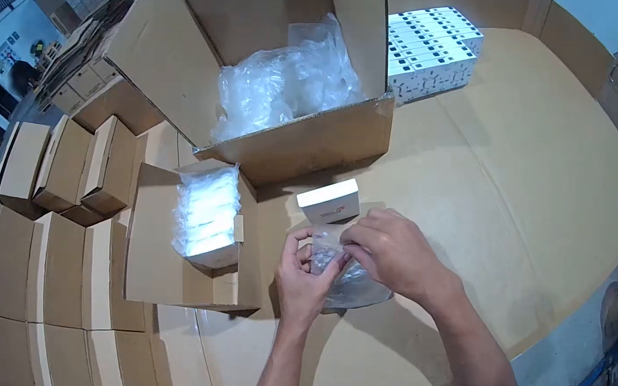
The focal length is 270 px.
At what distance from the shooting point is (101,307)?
0.349 metres

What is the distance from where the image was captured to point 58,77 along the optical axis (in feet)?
5.947

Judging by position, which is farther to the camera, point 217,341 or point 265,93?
point 265,93

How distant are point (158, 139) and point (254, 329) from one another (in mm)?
497

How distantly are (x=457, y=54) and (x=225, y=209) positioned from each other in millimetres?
550

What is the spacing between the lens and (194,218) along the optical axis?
1.276 feet

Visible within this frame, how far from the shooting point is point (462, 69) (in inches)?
18.96

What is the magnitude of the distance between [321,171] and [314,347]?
0.299 m

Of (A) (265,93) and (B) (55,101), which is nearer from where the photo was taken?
(A) (265,93)

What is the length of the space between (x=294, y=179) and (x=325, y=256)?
17.7 centimetres

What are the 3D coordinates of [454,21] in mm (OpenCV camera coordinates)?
(369, -433, 513)

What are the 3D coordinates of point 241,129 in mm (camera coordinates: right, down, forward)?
(-121, -117, 475)

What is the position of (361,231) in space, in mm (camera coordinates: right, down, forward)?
(58, 42, 294)

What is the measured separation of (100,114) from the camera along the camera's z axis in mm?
562

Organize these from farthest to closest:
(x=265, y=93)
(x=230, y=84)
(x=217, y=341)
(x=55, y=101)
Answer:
(x=55, y=101), (x=265, y=93), (x=230, y=84), (x=217, y=341)

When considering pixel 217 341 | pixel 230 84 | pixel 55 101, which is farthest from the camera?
pixel 55 101

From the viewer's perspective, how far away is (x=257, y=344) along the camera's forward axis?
380mm

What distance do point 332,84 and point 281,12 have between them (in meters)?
0.192

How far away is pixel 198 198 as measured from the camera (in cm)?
40.0

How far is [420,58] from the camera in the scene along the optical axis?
18.45 inches

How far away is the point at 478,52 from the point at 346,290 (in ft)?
2.127

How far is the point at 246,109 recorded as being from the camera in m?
0.486
